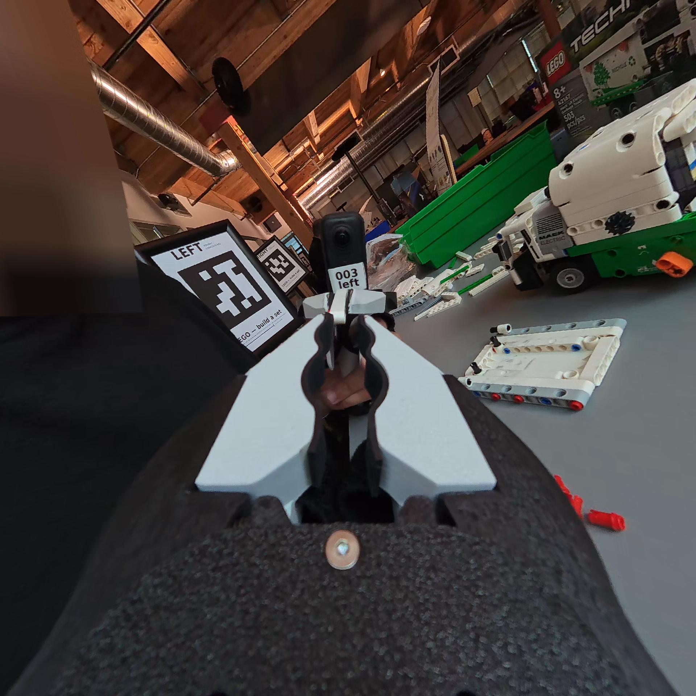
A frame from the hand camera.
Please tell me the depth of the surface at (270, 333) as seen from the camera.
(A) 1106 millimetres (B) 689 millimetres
B
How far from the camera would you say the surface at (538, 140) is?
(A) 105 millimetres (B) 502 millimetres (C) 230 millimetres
B
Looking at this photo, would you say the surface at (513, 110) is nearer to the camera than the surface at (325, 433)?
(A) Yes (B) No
B
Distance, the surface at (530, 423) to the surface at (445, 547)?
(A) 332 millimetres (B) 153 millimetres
B
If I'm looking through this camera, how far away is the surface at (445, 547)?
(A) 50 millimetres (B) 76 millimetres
A
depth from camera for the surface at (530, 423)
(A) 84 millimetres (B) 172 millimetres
B
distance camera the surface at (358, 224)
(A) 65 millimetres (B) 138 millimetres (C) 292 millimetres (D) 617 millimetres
C
